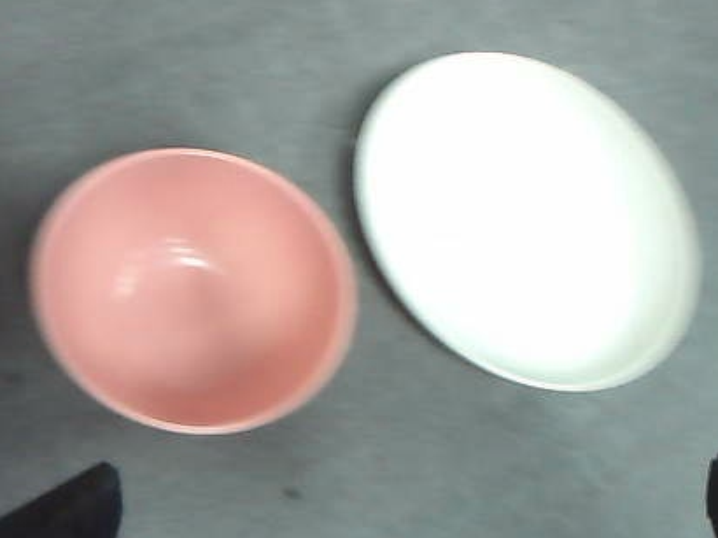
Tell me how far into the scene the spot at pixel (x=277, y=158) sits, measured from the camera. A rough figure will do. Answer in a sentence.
Its depth is about 420 mm.

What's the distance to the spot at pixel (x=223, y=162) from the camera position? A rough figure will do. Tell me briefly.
Looks like 355 mm.

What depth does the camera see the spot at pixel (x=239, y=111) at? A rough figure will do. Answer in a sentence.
Its depth is about 424 mm.

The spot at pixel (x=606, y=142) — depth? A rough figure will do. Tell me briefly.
479 mm from the camera.

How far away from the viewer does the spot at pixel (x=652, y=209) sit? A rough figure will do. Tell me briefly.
Estimated at 469 mm.

